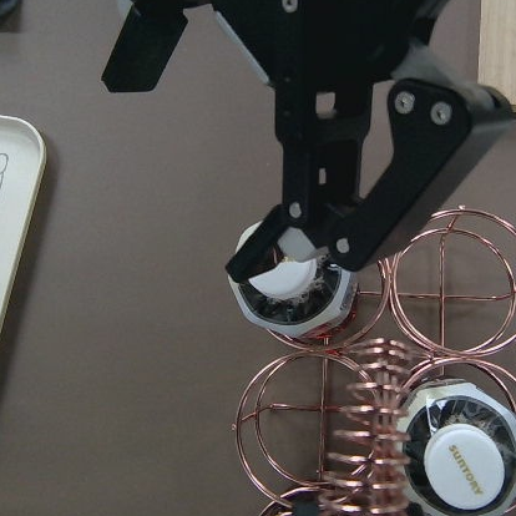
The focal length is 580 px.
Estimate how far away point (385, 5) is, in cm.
14.2
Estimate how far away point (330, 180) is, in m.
0.171
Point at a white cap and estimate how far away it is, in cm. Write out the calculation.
Pixel: (464, 466)
Edge pixels: (425, 467), (504, 467)
Size in pixels = 504 - 425 = 79 px
Physical size: about 4.0 cm
Distance = focal length * physical size / size in pixels = 580 * 4.0 / 79 = 29.4 cm
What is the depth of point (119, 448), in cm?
43.7
